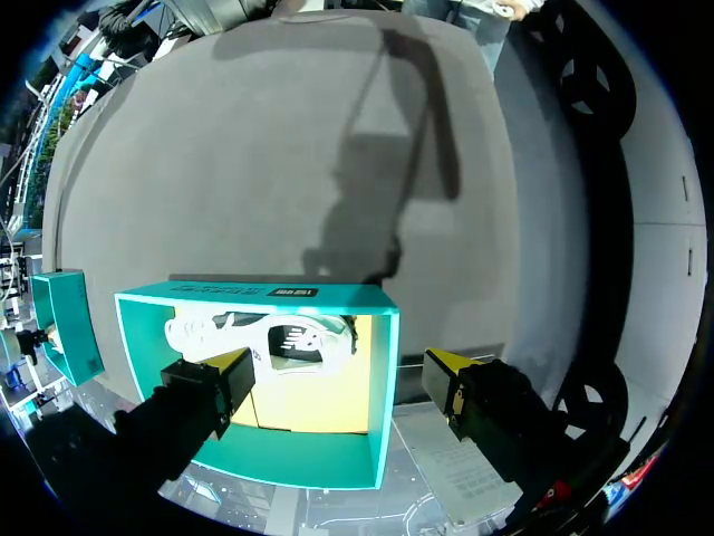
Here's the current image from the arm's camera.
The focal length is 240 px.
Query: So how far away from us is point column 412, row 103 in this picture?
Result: That's 32.4 cm.
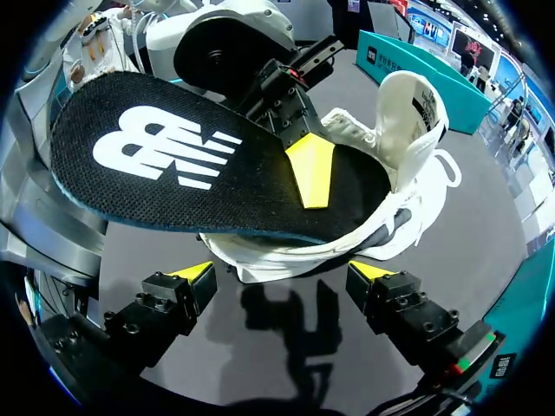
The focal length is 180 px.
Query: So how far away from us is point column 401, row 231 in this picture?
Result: That's 16.8 cm.
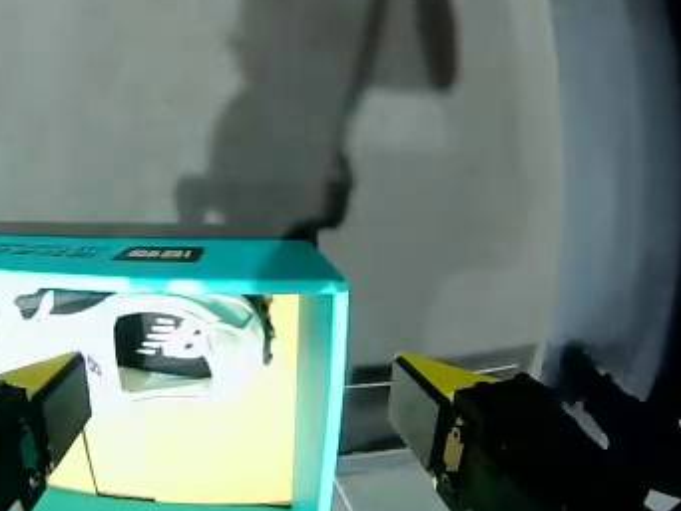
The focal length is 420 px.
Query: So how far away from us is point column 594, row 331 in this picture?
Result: That's 45.5 cm.
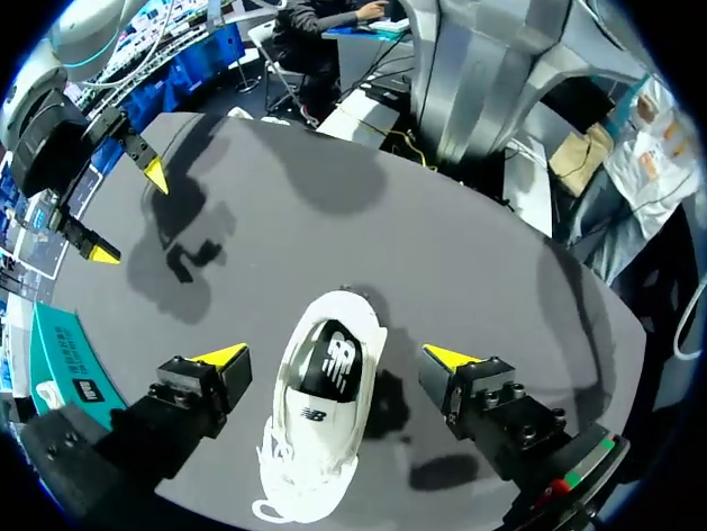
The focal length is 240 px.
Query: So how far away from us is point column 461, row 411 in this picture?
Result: That's 6.5 cm.
